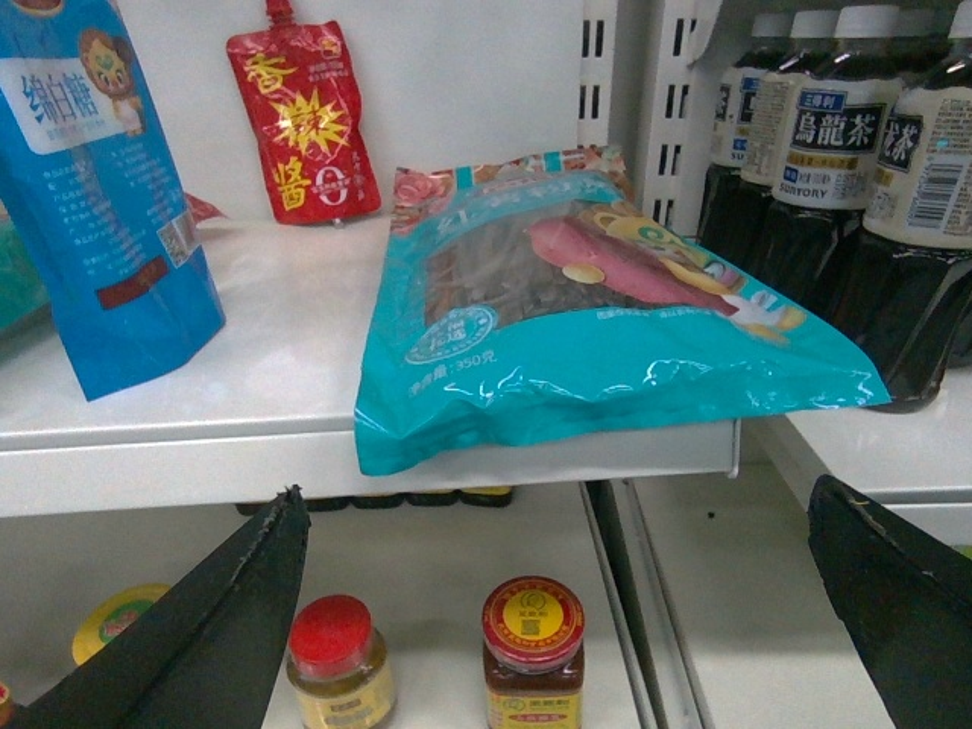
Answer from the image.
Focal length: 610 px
find the forward offset of the teal noodle packet at (544, 315) from the fingertips along the gripper's pointing direction
I need it in meters. Return JSON.
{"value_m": 0.161}
